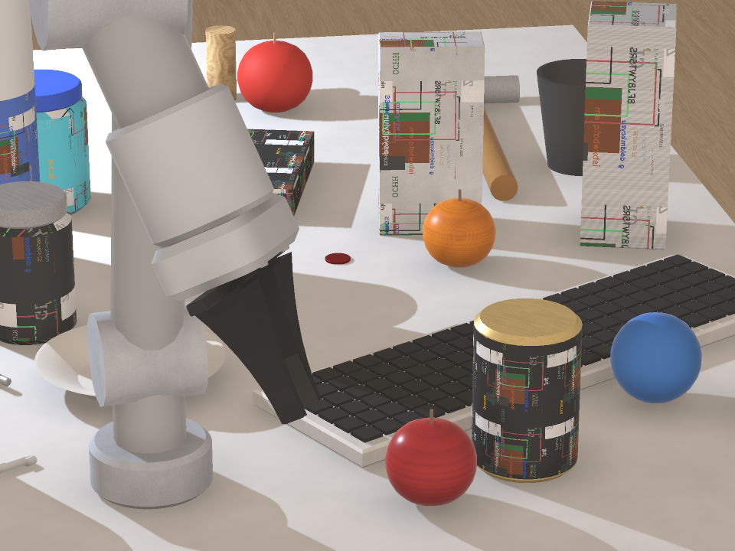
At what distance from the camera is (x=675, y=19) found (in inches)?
80.77

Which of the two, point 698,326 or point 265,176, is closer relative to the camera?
point 265,176

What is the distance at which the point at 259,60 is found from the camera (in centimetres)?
240.4

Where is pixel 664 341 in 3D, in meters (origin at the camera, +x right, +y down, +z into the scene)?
(0.214, 0.048, 1.790)

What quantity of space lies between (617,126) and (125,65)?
91.0cm

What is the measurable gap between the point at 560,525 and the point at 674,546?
0.078 meters

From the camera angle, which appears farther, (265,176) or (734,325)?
(734,325)

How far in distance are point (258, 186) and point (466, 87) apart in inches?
34.35

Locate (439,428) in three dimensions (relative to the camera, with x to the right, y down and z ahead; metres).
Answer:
(0.048, 0.102, 1.660)

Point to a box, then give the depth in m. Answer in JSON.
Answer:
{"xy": [628, 124], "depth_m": 2.067}

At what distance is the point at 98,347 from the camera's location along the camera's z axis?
64.92 inches

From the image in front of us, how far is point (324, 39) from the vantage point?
8.742 feet

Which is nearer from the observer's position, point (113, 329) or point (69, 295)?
point (113, 329)

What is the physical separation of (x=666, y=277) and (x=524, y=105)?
49.3 centimetres

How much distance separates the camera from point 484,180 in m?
2.261

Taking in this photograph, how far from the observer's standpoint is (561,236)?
2.136 meters

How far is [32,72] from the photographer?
2012mm

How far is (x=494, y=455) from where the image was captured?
1705mm

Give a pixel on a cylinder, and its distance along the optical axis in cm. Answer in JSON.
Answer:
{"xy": [221, 57], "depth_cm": 244.8}
